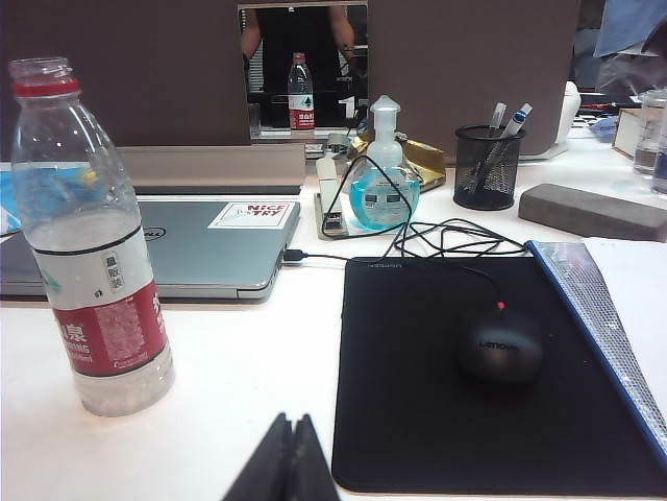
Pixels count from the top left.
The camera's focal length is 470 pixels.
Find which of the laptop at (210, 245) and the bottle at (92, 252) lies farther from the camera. That's the laptop.
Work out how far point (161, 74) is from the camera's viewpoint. 77.5 centimetres from the camera.
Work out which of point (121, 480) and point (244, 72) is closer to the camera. Point (121, 480).
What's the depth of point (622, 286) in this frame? 42.0 centimetres, roughly.
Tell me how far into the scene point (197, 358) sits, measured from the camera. 37.8 centimetres.
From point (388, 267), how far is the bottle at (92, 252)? Looks like 29.6 centimetres.
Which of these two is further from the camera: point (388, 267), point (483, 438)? Point (388, 267), I'd say.
